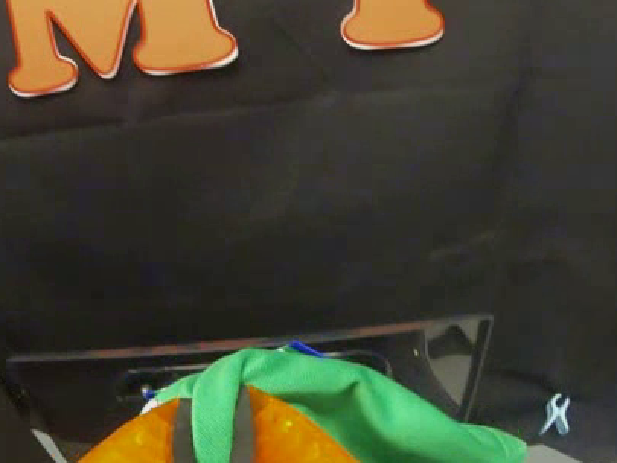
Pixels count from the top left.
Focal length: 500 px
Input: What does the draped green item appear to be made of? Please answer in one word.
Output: Fabric
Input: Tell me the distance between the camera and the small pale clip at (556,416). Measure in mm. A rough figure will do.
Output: 1046
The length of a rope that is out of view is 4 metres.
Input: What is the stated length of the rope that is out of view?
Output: The stated length of the rope is 4 metres.
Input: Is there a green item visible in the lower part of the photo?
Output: Yes, there is a green item in the lower part of the photo.
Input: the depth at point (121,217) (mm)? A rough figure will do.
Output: 849
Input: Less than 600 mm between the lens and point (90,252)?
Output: No.
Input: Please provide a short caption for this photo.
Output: Gripper view of a cloth against a dark backdrop
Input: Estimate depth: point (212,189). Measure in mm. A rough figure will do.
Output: 830
